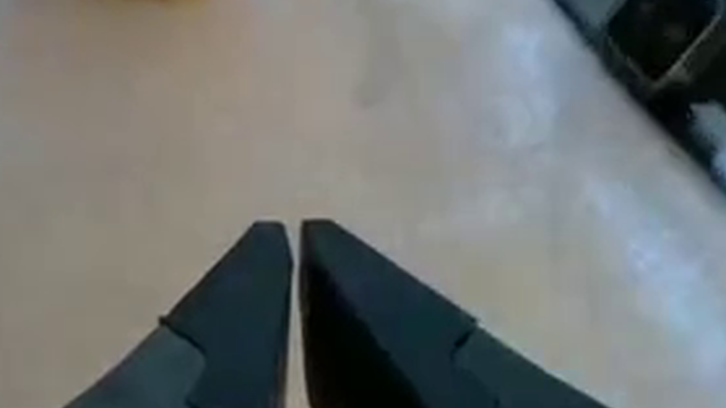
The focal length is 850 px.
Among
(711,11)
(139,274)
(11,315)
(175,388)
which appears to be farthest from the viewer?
(711,11)

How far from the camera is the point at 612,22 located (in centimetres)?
36.5

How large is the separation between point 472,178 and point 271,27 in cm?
8.9

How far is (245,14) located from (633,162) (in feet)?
0.491

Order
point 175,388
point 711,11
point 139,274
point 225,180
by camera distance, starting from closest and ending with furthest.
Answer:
point 175,388 < point 139,274 < point 225,180 < point 711,11

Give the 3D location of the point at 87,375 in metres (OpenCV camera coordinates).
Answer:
(-0.056, 0.035, 0.167)

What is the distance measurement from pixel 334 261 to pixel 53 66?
0.173 metres

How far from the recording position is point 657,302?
26.5 centimetres

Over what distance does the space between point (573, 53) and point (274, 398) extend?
13.21 inches

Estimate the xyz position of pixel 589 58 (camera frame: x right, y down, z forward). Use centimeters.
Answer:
(9.4, -6.3, 37.6)

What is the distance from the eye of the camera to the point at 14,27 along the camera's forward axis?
0.239 metres

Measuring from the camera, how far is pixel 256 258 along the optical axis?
90 millimetres

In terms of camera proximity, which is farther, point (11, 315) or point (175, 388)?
point (11, 315)

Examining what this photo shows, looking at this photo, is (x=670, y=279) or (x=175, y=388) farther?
(x=670, y=279)

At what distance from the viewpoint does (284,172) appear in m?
0.241

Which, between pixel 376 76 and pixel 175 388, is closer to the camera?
pixel 175 388

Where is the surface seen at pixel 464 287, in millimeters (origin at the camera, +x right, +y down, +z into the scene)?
(26, 22, 237)

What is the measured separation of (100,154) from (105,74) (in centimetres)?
3.6

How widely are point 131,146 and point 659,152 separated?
0.675 feet

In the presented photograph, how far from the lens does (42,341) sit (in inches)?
6.60

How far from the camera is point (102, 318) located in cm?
17.8

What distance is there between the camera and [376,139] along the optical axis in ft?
0.891

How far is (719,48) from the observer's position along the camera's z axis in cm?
33.6
